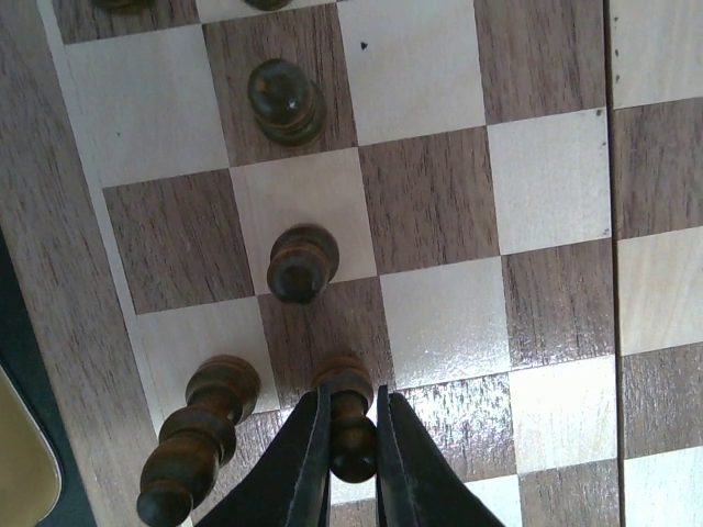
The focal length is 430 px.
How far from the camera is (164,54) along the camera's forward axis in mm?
92

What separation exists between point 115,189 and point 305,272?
5.4cm

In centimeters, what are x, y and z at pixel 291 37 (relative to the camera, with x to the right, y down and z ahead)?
(-1.3, -4.9, 9.3)

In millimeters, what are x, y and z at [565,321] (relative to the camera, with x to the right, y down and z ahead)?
(53, 14, 108)

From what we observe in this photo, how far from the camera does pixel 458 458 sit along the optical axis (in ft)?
0.375

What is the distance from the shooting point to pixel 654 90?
0.097 meters

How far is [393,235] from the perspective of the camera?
10.2cm

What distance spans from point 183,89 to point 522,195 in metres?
0.080

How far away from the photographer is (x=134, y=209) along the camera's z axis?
0.099 m

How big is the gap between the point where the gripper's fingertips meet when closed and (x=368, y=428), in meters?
0.013

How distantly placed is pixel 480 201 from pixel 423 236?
1.6 cm

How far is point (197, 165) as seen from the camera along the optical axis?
0.097 m

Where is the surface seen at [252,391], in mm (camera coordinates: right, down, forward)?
(-24, 30, 103)

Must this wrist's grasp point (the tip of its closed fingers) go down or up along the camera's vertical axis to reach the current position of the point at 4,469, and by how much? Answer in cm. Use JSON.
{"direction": "down", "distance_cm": 2.3}

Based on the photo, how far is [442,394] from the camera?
0.362 feet

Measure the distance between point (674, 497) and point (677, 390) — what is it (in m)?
0.033

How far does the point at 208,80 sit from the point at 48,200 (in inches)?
1.81

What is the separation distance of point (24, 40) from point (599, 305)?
0.475 ft

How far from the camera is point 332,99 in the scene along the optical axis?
3.76 inches

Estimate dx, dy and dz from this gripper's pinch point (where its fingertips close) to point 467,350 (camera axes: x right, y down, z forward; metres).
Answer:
(0.028, -0.012, 0.013)

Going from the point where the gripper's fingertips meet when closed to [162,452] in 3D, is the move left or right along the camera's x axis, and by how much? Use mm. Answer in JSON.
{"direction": "left", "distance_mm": 34}

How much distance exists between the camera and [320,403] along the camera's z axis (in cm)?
8.2
